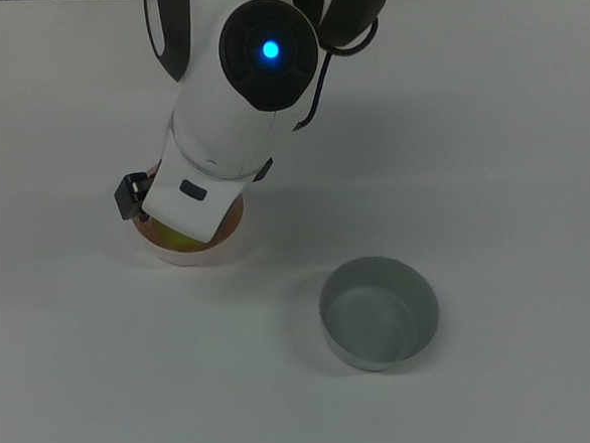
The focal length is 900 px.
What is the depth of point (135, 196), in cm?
81.2
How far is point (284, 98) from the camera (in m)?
0.594
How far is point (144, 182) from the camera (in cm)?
81.5
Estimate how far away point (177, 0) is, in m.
0.626
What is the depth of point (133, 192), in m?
0.811
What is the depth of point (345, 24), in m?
0.669
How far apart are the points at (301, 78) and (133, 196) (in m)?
0.258
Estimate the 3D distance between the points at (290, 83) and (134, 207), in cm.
27.6
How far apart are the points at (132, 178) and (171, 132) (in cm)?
11.1
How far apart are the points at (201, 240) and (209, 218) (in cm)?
1.9
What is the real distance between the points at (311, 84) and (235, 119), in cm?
5.6
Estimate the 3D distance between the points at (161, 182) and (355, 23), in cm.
19.0
